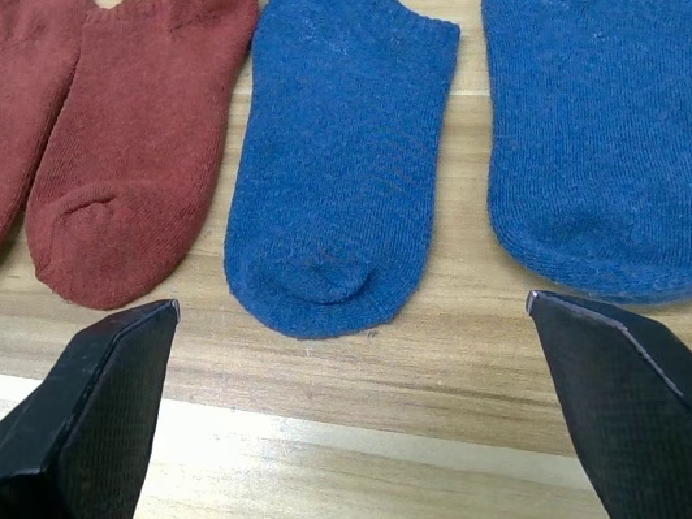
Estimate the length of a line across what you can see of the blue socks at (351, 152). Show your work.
Actual size ~ 8.5 cm
Opposite edges: (244, 137), (436, 164)
Apparent size = sqrt((436 - 244)**2 + (164 - 137)**2) = 194 px
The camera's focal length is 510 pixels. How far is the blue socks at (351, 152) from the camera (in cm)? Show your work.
Depth = focal length * actual size / apparent size = 510 * 8.5 / 194 = 22.3 cm
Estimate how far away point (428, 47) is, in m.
0.23
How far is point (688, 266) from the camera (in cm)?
16.3
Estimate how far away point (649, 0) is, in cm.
20.9
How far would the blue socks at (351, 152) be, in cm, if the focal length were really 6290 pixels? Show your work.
Depth = focal length * actual size / apparent size = 6290 * 8.5 / 194 = 275.6 cm
